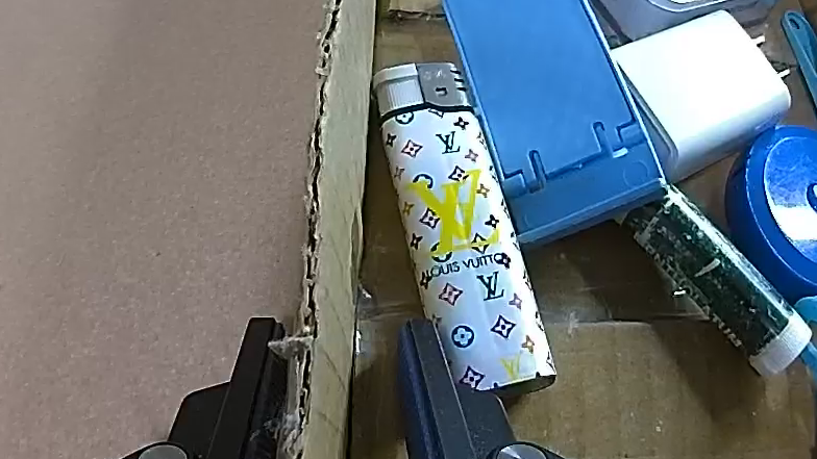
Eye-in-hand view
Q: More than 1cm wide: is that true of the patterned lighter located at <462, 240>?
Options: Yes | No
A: Yes
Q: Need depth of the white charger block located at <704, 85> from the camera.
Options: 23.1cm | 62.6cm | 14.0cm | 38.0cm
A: 14.0cm
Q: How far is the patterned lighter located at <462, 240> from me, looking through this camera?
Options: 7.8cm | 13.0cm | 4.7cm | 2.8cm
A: 13.0cm
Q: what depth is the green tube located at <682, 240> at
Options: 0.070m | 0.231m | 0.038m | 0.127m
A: 0.127m
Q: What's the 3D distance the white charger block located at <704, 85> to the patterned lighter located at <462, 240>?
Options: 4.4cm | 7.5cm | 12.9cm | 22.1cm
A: 7.5cm
